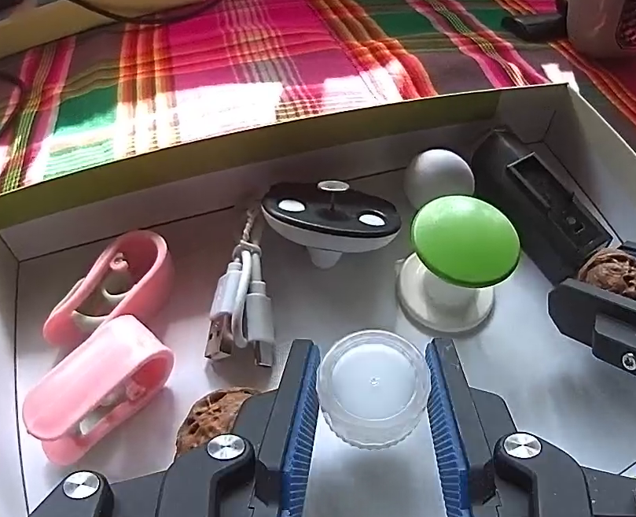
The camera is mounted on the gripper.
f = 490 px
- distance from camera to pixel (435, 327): 0.152 meters
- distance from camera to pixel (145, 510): 0.072 meters
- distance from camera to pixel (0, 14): 0.258 meters
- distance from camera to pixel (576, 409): 0.135 meters
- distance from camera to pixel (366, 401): 0.107 meters
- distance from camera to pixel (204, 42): 0.256 meters
